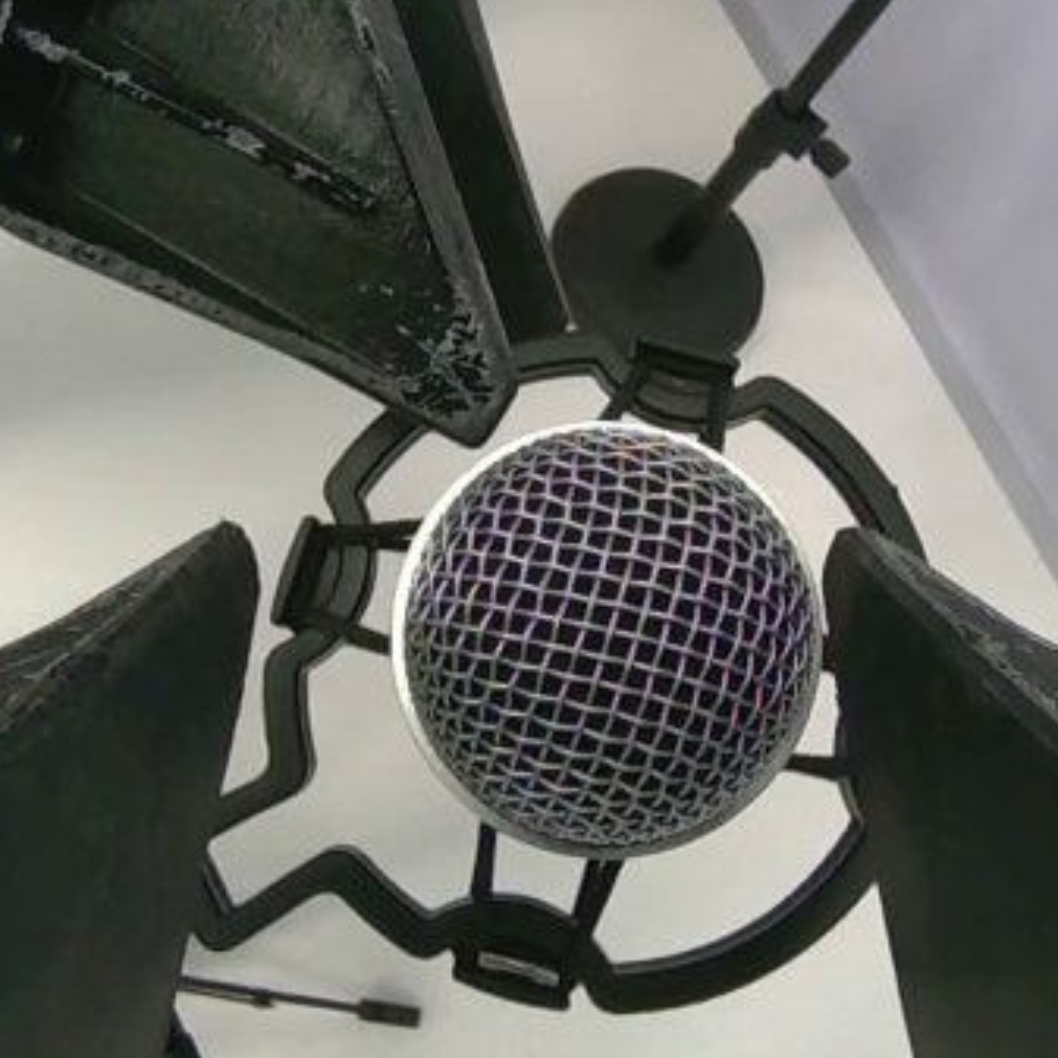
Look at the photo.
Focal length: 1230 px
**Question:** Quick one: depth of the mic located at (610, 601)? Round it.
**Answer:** 13 centimetres.

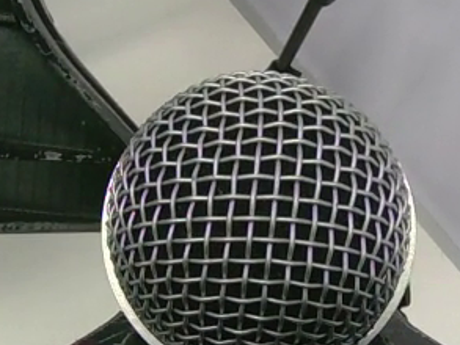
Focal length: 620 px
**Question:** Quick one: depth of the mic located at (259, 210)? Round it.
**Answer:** 9 centimetres.

